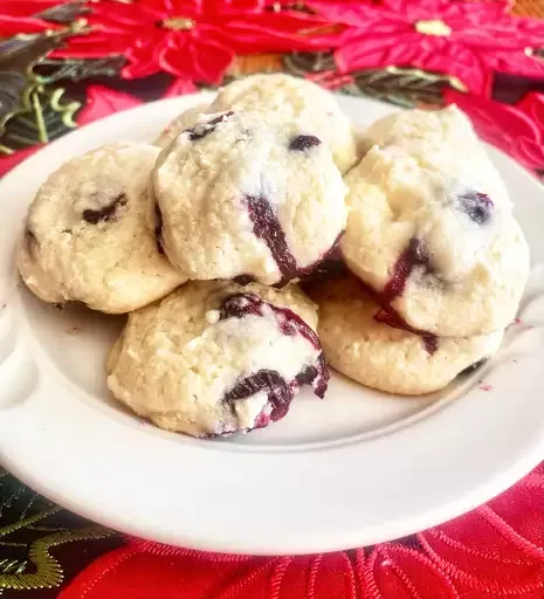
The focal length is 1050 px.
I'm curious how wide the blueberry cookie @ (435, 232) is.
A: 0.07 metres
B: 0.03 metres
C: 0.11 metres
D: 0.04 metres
A

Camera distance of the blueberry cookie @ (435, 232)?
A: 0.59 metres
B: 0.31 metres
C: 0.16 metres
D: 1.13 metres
B

